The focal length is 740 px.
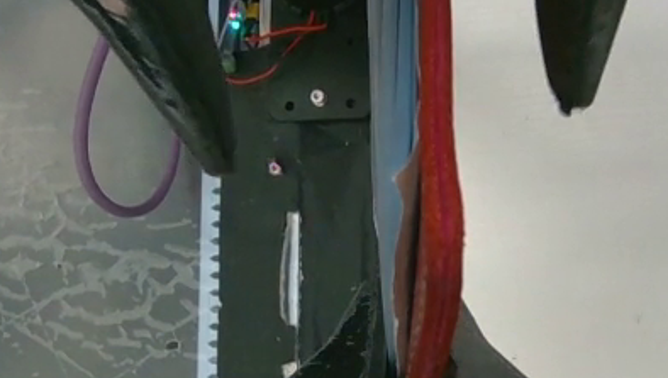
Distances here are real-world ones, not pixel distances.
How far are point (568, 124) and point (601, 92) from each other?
0.091 ft

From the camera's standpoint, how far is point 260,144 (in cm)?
48.4

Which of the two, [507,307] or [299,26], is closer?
[507,307]

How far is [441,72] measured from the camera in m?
0.083

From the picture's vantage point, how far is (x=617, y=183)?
0.424 m

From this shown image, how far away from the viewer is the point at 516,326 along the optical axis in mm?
429

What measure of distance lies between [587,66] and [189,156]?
1.368ft

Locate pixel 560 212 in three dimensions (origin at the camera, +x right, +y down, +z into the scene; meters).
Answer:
(0.137, 0.014, 0.431)

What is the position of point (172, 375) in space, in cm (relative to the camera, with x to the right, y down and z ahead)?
(-10.3, 12.1, 48.3)

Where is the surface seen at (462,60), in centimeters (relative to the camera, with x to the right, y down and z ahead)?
(8.2, -8.1, 46.1)

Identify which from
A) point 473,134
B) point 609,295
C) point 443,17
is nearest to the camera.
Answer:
point 443,17

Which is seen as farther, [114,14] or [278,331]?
[278,331]

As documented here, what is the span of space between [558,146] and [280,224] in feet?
0.594

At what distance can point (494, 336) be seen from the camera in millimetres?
431

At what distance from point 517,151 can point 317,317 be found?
0.530ft

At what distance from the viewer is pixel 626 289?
41.4 centimetres

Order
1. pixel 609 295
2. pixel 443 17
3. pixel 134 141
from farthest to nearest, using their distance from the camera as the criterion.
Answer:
pixel 134 141, pixel 609 295, pixel 443 17

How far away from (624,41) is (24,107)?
409 millimetres

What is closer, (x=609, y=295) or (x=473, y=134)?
(x=609, y=295)

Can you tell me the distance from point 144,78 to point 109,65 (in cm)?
44.9

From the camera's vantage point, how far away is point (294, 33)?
1.576 feet

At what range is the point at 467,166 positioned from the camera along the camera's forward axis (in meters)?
0.451

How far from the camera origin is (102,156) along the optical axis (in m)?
0.520
